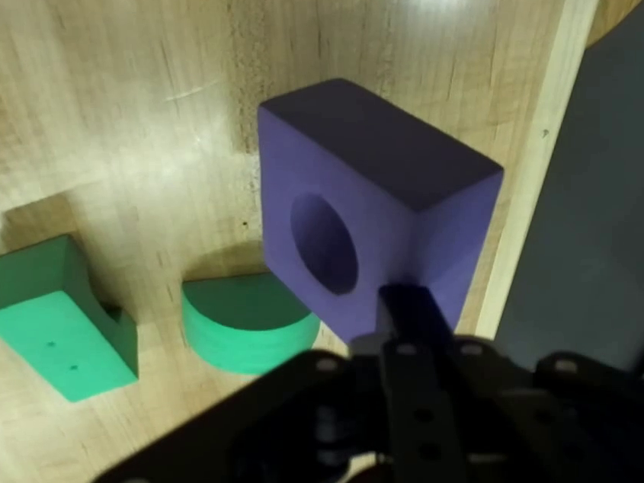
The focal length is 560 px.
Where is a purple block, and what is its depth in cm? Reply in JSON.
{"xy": [381, 219], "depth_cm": 15.8}
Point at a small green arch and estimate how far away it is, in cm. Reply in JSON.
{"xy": [55, 347], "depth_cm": 25.5}
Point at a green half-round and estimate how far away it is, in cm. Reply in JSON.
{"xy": [246, 347], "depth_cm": 28.4}
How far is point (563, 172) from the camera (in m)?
1.692
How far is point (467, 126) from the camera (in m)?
0.283
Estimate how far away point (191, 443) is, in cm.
9.4
